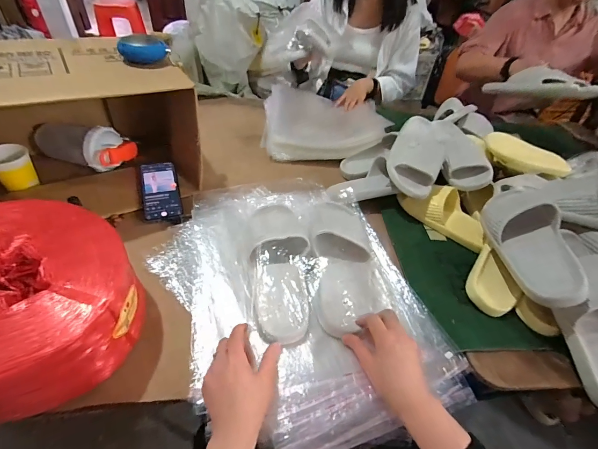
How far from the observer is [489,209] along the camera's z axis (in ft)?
2.217

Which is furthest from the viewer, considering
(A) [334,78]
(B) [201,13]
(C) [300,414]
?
(B) [201,13]

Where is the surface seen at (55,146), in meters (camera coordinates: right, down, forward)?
(-0.575, -0.184, 0.738)

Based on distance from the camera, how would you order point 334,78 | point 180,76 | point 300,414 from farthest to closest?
point 334,78, point 180,76, point 300,414

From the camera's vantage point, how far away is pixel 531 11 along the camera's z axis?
1126 mm

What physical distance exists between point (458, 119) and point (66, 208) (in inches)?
43.59

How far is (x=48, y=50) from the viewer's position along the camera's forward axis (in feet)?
1.950

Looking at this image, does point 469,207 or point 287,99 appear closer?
point 469,207

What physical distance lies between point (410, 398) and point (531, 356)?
25.7cm

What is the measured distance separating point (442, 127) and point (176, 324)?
2.500 feet

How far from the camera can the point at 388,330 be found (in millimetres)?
448

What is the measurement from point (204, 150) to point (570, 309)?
0.839m

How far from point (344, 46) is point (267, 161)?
65.3 centimetres

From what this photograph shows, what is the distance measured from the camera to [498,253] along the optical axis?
1.876 feet

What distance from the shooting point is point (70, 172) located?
2.409ft

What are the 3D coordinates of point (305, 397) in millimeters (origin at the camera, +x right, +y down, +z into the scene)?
(9, 238, 432)

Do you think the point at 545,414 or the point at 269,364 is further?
the point at 545,414

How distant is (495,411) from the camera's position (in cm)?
114.4

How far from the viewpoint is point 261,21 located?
2.358 m

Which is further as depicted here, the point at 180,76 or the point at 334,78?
the point at 334,78

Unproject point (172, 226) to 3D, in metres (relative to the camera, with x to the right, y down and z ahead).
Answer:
(-0.257, 0.004, 0.637)

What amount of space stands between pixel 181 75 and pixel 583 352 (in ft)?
2.715

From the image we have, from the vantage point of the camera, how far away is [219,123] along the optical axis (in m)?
0.888
